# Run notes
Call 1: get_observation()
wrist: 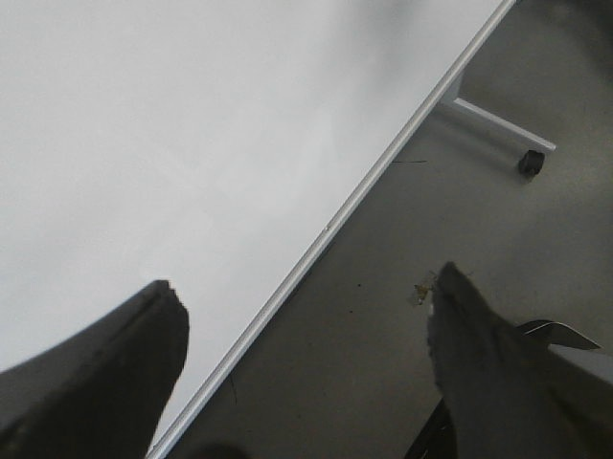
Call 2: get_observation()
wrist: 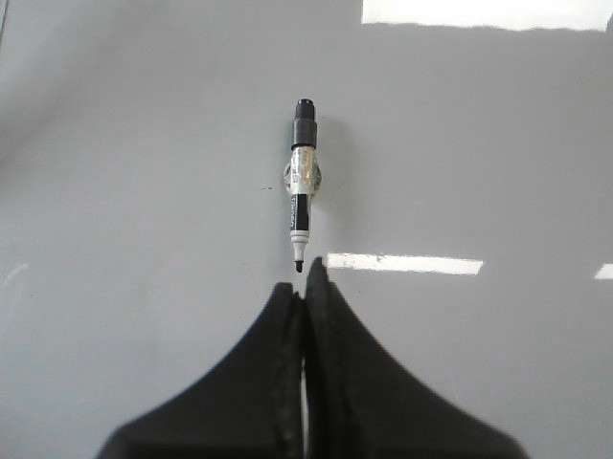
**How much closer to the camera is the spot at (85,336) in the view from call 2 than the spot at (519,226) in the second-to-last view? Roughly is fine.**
74 cm

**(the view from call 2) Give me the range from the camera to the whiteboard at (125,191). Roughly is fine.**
37 cm

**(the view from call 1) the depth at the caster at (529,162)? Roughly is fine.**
113 cm

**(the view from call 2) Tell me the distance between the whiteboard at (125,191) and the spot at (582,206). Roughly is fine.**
37 cm

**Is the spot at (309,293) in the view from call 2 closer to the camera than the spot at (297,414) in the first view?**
Yes

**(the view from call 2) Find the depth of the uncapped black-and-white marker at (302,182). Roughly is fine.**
35 cm

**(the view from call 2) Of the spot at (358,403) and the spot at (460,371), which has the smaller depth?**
The spot at (358,403)

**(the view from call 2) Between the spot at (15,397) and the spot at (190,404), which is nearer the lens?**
The spot at (190,404)

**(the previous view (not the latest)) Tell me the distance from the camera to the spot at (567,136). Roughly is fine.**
117 cm

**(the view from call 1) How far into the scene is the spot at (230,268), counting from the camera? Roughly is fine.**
43 cm

